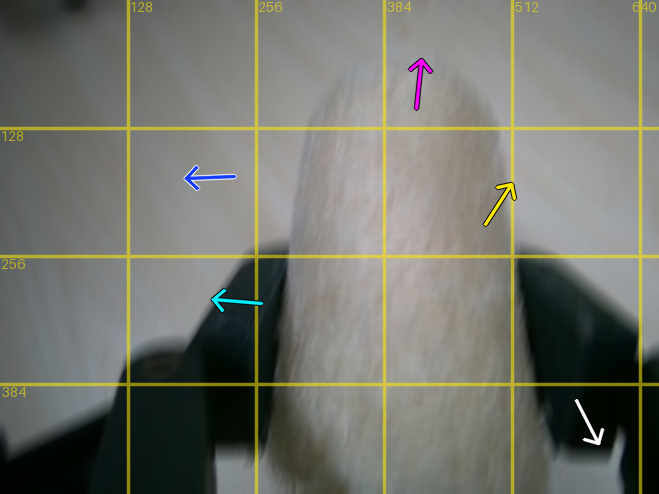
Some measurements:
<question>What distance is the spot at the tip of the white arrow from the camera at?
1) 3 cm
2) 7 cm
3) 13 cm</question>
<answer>2</answer>
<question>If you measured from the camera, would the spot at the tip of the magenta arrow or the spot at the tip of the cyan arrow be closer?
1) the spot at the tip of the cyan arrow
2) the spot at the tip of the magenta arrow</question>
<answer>1</answer>
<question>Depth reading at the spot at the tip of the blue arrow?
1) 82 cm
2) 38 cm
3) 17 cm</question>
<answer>3</answer>
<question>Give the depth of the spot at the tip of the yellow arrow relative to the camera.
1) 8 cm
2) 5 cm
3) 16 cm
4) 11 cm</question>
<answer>3</answer>
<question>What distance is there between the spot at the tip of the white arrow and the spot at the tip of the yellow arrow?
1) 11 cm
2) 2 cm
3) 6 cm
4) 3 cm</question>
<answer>1</answer>
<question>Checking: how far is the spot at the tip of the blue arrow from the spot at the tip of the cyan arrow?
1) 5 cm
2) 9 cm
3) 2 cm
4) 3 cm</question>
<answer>1</answer>
